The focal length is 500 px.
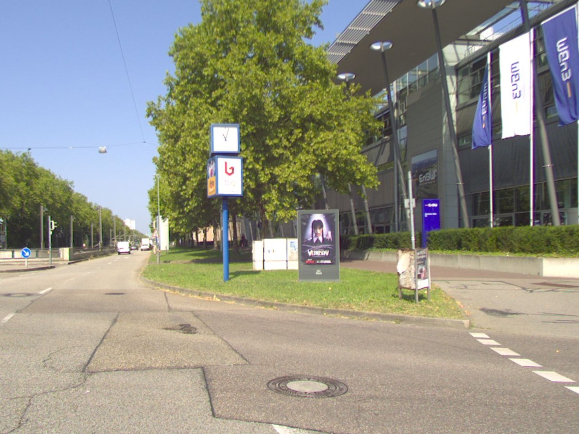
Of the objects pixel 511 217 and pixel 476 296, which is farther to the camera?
pixel 511 217

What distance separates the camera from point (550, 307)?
11601mm

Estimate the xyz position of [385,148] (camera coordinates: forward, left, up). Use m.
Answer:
(60.29, -11.04, 7.79)

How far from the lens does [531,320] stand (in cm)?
1013

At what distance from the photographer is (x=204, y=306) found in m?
12.2

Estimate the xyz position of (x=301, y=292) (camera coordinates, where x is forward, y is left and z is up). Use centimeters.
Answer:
(1360, -32, -201)

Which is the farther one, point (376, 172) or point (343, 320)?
point (376, 172)

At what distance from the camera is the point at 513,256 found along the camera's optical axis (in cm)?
2099

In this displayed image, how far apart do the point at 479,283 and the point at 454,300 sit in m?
4.85

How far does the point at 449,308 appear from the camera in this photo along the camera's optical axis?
10669mm

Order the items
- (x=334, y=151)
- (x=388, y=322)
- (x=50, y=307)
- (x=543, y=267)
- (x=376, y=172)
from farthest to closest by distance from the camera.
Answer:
(x=376, y=172)
(x=334, y=151)
(x=543, y=267)
(x=50, y=307)
(x=388, y=322)

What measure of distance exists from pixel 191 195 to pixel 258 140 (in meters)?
4.99

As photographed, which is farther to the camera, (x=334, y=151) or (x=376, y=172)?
(x=376, y=172)

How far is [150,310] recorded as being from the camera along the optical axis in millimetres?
11040

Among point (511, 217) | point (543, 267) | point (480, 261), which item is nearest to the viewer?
point (543, 267)

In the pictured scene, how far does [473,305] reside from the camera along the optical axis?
12026 mm

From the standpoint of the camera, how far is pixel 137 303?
39.8ft

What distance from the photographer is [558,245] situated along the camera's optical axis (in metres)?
19.9

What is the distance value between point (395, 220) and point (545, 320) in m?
49.1

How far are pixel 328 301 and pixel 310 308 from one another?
0.61 m

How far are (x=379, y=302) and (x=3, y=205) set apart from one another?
221 feet

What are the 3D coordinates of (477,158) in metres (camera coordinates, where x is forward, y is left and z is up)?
(44.32, -15.60, 4.74)

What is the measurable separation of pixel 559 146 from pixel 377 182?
1382cm
